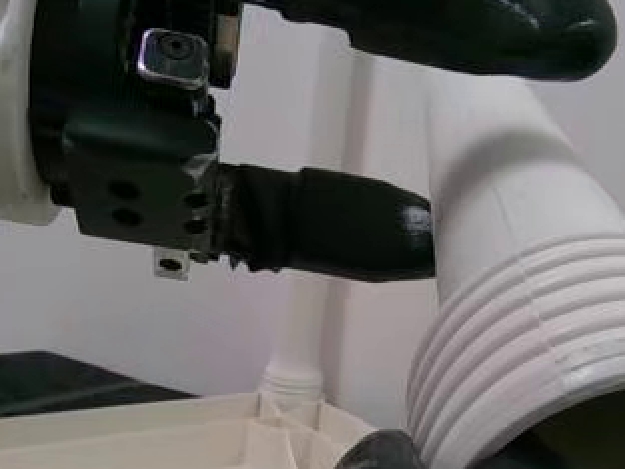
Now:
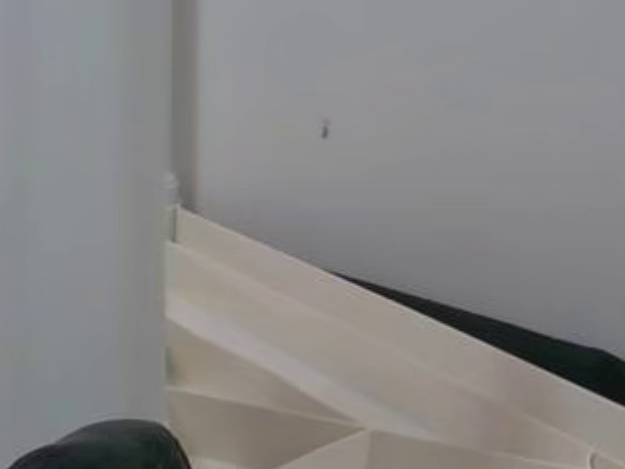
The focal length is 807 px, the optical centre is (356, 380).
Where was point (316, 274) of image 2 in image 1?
hidden
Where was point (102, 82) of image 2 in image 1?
moved
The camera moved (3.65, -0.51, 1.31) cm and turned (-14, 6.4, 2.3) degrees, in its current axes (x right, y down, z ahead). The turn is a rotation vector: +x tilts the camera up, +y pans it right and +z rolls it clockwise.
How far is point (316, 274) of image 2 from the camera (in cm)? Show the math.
Match in image 1: hidden, so can't triangulate
Depth by eye: about 52.7 cm
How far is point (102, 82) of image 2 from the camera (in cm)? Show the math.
Match in image 1: it moved, so can't triangulate
Depth by eye: about 13.0 cm
